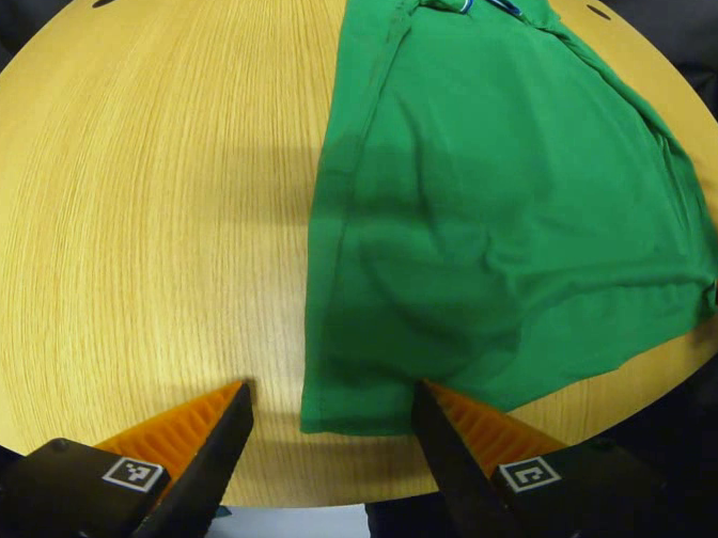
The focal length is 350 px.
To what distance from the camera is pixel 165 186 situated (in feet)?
0.548

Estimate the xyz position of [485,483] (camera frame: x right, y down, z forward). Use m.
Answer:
(0.036, 0.068, 0.073)

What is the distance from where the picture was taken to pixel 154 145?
17.3 cm

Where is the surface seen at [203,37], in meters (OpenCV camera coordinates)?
(-0.132, -0.227, 0.207)

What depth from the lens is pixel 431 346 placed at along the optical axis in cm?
15.6

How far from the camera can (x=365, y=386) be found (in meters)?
0.152

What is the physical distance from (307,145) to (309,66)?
83 mm

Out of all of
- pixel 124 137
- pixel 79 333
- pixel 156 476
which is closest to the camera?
pixel 156 476

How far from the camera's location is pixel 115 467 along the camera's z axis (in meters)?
0.060

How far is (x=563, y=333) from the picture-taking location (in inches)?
6.33

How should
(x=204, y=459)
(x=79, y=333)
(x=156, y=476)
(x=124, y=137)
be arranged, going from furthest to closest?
(x=124, y=137)
(x=79, y=333)
(x=204, y=459)
(x=156, y=476)

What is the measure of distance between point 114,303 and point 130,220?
0.178 ft

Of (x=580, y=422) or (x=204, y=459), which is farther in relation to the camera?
(x=580, y=422)

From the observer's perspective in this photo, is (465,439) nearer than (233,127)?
Yes

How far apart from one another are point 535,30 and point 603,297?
12.34 inches

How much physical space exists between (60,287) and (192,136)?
136 millimetres

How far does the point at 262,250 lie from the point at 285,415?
93mm

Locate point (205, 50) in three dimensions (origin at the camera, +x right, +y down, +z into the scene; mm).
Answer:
(-122, -200, 202)

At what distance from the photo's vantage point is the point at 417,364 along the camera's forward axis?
0.506 ft

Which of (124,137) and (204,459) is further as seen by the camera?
(124,137)

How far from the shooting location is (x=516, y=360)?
0.159 m

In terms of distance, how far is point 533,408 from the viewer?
160mm
